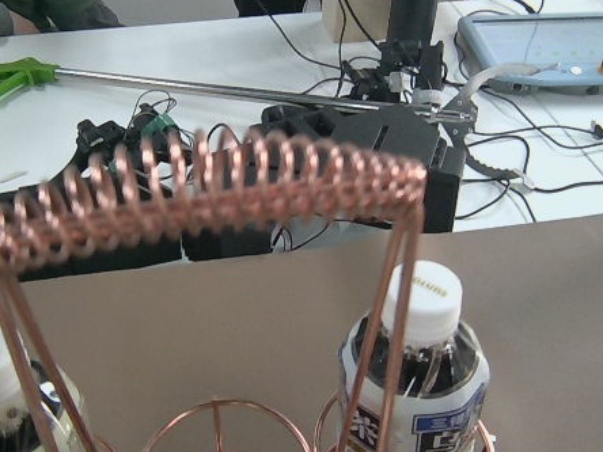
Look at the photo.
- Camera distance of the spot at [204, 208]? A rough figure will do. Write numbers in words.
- one hundred thirty millimetres
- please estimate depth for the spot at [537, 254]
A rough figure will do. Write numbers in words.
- five hundred seventy-two millimetres
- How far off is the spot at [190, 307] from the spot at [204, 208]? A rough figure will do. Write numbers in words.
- three hundred ninety-six millimetres
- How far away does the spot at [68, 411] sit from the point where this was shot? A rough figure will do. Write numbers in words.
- one hundred eighty-seven millimetres
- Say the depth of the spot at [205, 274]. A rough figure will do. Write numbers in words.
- five hundred forty millimetres
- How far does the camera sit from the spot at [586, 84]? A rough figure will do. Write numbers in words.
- nine hundred fifty-five millimetres
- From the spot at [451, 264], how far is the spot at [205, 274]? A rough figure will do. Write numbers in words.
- two hundred fourteen millimetres
